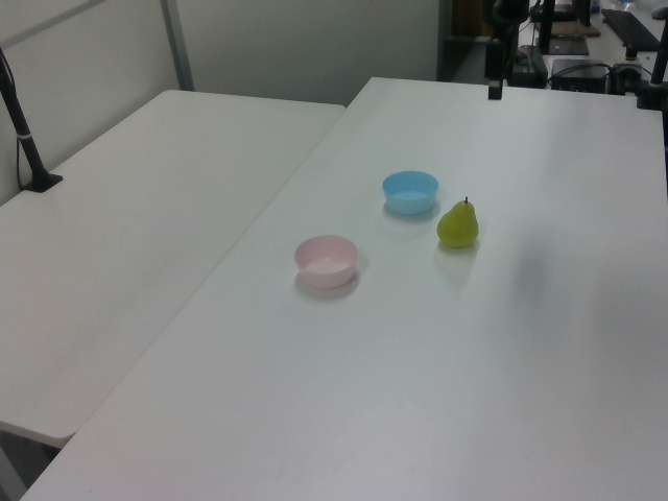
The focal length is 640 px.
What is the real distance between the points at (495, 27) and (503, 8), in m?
0.031
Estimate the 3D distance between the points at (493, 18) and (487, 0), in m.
0.028
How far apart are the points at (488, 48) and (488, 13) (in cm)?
5.7
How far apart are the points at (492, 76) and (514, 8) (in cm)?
10.3
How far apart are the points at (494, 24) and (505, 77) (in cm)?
14.1
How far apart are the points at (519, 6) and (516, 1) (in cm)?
1.0
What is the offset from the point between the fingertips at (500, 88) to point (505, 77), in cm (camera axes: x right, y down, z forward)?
1.7, -2.6, 3.0
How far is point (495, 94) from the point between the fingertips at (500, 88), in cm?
5.6
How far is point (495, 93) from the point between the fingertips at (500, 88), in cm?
5.6
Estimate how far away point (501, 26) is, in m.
0.987
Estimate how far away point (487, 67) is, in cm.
99.6
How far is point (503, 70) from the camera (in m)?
1.011
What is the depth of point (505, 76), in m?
1.111
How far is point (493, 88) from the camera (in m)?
1.029
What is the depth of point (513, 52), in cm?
107.7
